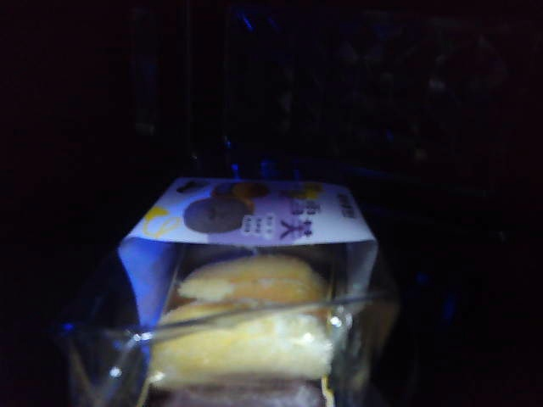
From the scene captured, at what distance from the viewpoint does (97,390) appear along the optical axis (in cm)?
7.7

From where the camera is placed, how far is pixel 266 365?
74 mm

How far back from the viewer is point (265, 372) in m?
0.074

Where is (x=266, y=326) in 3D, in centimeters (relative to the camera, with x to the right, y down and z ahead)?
(-0.2, 2.5, 7.7)

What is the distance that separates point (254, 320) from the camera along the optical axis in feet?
0.253

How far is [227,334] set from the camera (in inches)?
2.95

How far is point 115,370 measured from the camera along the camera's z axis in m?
0.082

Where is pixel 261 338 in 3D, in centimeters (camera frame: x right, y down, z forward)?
(-0.3, 2.7, 7.5)

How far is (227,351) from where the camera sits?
0.242 feet

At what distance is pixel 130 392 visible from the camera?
8.4 centimetres

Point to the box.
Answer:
[255,306]
